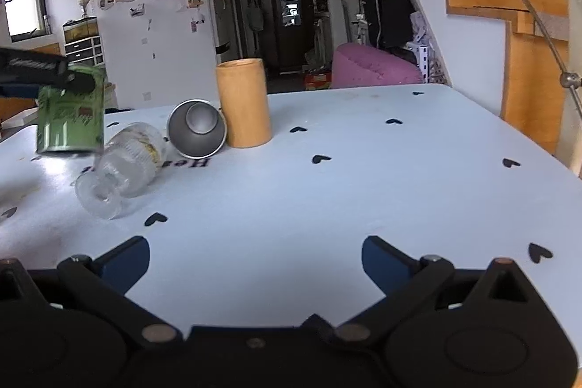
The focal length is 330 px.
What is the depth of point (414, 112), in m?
0.523
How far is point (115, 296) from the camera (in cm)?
6.8
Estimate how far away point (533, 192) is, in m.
0.265
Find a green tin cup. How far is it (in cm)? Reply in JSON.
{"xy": [70, 120], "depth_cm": 25.3}
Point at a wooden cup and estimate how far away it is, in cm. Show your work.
Location: (240, 78)
Opposite edges: (221, 106), (267, 100)
Apparent size = √((267 − 221)² + (106 − 100)²) = 46 px
Physical size ≈ 6.5 cm
Distance from the camera = focal length × physical size ÷ apparent size = 330 × 6.5 ÷ 46 = 46.6 cm
